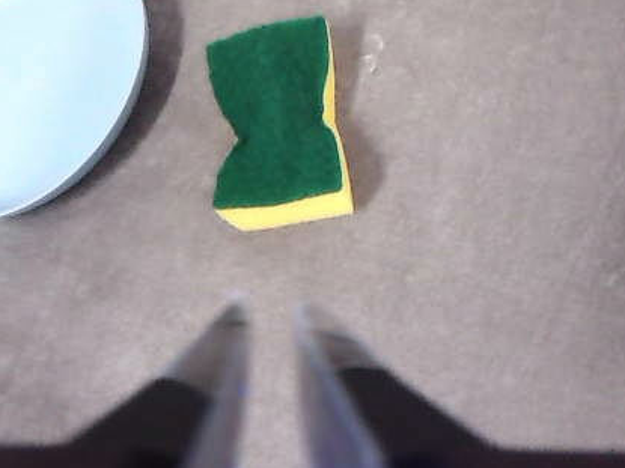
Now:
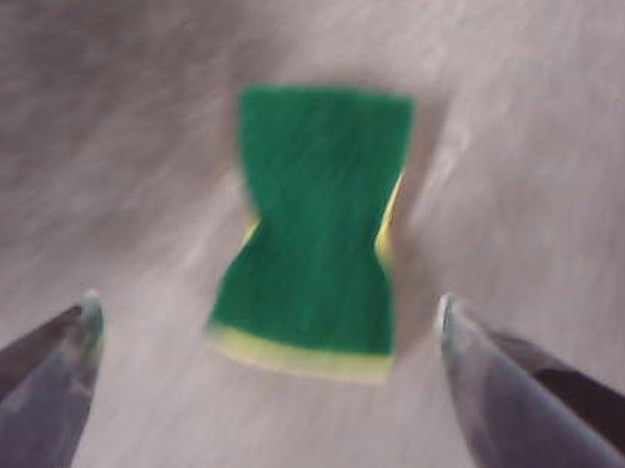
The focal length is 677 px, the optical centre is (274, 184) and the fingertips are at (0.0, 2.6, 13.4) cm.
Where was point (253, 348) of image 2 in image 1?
[249, 210]
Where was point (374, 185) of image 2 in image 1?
[310, 77]
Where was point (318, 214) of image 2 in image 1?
[275, 111]
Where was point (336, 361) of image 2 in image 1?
[311, 204]
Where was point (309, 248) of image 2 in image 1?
[274, 136]
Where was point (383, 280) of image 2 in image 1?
[328, 137]
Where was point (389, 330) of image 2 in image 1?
[339, 167]
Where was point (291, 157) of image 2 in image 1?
[246, 78]
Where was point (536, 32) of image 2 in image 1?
out of view
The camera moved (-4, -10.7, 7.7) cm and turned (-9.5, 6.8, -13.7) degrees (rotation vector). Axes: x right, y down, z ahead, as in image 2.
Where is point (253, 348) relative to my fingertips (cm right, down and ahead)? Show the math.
Match in image 1: (249, 210)
Lens distortion: small
Corrected for the turn = (249, 210) rotated by (9.5, -6.8, 13.7) degrees = (176, 81)
Parallax in y = 81 - 348 = -267 px
Pixels from centre = 81 - 184 = -103 px
Depth = (focal length * move down - pixels from centre * move ahead) / parallax = (677 * (-10.7) - (-103) * 7.7) / (-267) = (-7243.9 - (-793.1)) / (-267) = -6450.8 / (-267) = 24.2 cm
Right of the camera = (x - centre x) * depth / focal length = (253 - 274) * 24.2 / 677 = -0.8 cm
Down from the camera = (y - centre y) * depth / focal length = (348 - 184) * 24.2 / 677 = 5.9 cm
Offset = (right, down, depth) - fingertips = (-0.8, 5.9, 24.2) - (0.0, 2.6, 13.4) = (-0.8, 3.3, 10.8) cm
Is that point where the fingertips would close? no
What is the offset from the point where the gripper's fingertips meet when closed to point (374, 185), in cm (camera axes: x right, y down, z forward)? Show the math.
Match in image 1: (310, 77)
Lens distortion: small
Corrected for the turn = (310, 77) rotated by (9.5, -6.8, 13.7) degrees = (269, -39)
Parallax in y = -39 - 185 = -224 px
Pixels from centre = -39 - 184 = -223 px
Depth = (focal length * move down - pixels from centre * move ahead) / parallax = (677 * (-10.7) - (-223) * 7.7) / (-224) = (-7243.9 - (-1717.1)) / (-224) = -5526.8 / (-224) = 24.7 cm
Right of the camera = (x - centre x) * depth / focal length = (374 - 274) * 24.7 / 677 = 3.6 cm
Down from the camera = (y - centre y) * depth / focal length = (185 - 184) * 24.7 / 677 = 0.0 cm
Offset = (right, down, depth) - fingertips = (3.6, 0.0, 24.7) - (0.0, 2.6, 13.4) = (3.6, -2.6, 11.3) cm
Is that point where the fingertips would close? no
